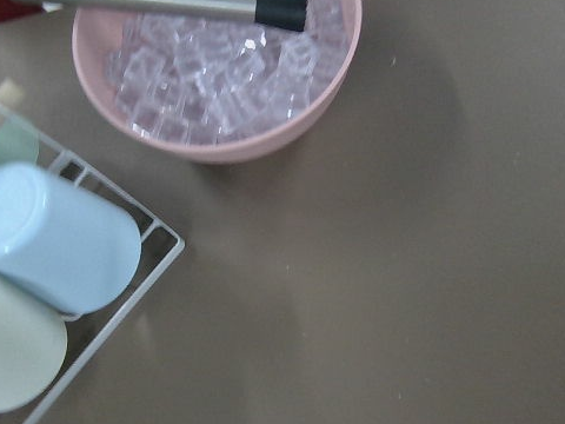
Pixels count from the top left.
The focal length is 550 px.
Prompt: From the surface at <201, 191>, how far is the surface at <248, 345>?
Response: Approximately 128 mm.

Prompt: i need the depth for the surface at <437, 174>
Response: The surface at <437, 174> sits about 421 mm away.

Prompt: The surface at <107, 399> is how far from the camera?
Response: The surface at <107, 399> sits about 399 mm away.

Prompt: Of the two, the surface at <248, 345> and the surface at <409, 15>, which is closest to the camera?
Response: That's the surface at <248, 345>.

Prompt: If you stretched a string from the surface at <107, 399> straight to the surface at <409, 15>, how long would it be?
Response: I'd say 388 mm.

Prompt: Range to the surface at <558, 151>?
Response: Around 416 mm.

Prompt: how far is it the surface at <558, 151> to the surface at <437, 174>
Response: Estimated: 90 mm.

